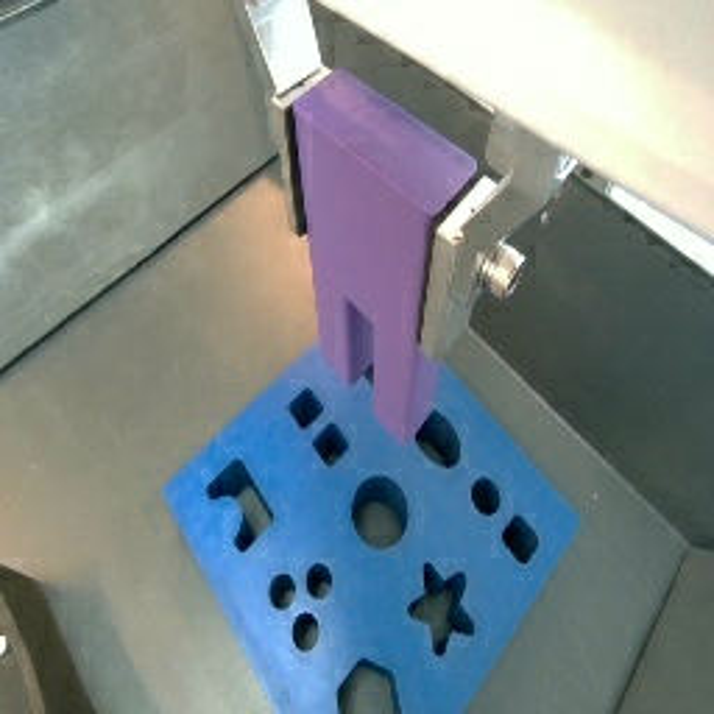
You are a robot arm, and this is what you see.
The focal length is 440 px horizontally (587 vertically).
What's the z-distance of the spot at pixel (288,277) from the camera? 48.2 centimetres, roughly.
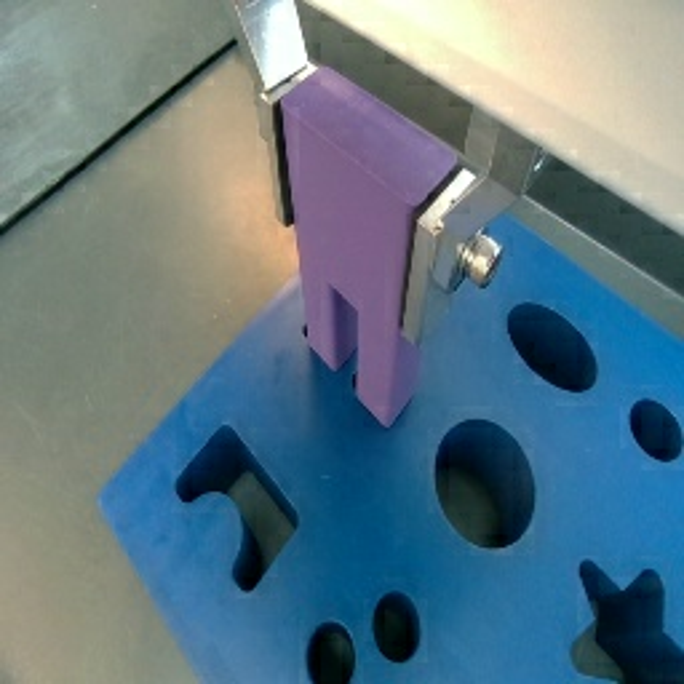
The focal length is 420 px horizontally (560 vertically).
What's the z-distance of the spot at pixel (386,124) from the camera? 11.6 centimetres, roughly.
